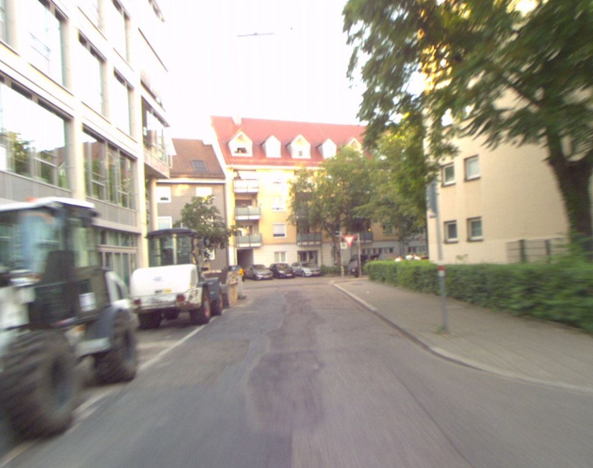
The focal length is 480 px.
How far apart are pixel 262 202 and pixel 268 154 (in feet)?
17.8

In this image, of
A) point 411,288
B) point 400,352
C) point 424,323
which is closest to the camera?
point 400,352

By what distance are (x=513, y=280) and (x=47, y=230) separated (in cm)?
930

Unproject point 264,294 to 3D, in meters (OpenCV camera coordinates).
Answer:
(-1.63, 3.04, 24.14)

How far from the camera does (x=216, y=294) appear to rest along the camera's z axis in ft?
47.9

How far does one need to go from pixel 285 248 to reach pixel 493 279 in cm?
4029

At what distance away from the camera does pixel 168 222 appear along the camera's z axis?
157 ft

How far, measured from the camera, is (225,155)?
51.2 metres

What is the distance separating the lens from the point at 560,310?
871cm

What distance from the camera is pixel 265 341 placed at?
10334 millimetres

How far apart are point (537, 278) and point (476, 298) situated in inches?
137

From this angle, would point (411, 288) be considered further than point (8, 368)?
Yes

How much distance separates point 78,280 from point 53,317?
561mm

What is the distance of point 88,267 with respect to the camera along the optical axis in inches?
248

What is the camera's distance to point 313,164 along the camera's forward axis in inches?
2101

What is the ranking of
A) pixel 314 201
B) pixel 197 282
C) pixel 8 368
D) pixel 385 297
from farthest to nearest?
pixel 314 201 → pixel 385 297 → pixel 197 282 → pixel 8 368

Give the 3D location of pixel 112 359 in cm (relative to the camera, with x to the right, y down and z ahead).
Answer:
(-235, 160, 606)

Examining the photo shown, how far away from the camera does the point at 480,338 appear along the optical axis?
29.8 ft

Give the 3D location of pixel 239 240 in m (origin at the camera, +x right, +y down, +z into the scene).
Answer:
(-5.90, 0.78, 49.94)

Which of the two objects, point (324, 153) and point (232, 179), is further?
point (324, 153)

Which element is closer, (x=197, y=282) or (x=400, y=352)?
(x=400, y=352)

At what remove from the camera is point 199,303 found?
12.3m

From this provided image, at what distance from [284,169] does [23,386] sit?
162 feet
